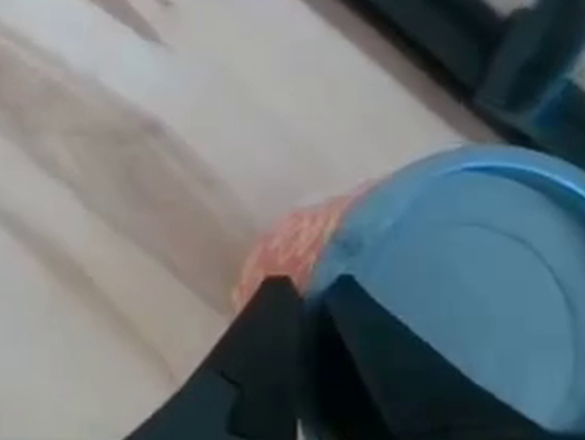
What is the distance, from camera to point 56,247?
0.632ft

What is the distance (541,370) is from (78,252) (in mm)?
123

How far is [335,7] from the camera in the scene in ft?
0.704

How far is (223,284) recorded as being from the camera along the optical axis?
7.98 inches

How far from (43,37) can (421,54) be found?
0.374ft

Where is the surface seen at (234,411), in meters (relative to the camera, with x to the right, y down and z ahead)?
(-0.006, 0.018, 0.065)

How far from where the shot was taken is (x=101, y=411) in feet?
0.634

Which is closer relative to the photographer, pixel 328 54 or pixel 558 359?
pixel 558 359

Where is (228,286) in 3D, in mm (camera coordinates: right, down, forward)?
(-19, 19, 203)

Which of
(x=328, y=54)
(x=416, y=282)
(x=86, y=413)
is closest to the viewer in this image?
(x=416, y=282)

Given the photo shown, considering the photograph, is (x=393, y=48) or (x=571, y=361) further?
(x=393, y=48)

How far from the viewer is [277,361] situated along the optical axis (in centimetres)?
7.6

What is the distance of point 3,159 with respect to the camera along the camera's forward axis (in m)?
0.191

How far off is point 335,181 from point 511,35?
0.213ft

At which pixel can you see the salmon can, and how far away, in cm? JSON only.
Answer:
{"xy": [511, 305], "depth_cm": 13.4}

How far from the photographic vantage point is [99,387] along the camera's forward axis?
0.193 metres

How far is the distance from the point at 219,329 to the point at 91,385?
39 millimetres

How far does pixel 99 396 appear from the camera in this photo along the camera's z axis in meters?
0.193
